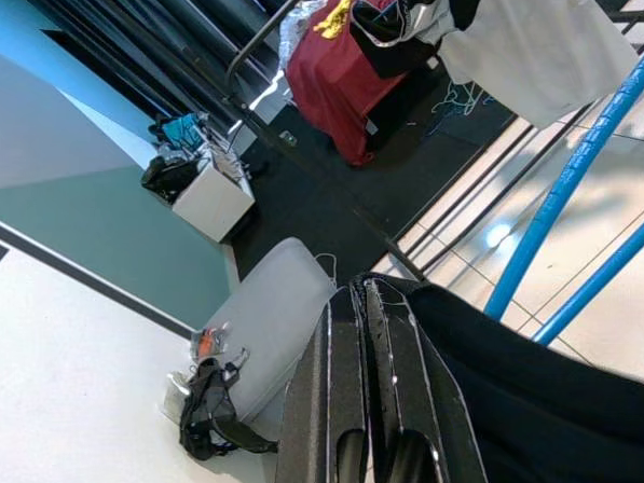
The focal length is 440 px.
Prompt: The spot at pixel x=209, y=343 from the spot at pixel x=185, y=405, distance? (Unit: centimetres)
Response: 23.5

Prompt: If I'm looking through this camera, how far away is the spot at pixel x=318, y=341? (Unit: centimetres)
Response: 8.1

Prompt: is the camera less than 210cm away from the spot at pixel x=185, y=405
Return a boolean.
Response: True

Prompt: Where along the depth axis is the spot at pixel x=564, y=45, counting from the camera? (Unit: centimetres)
Response: 101.6

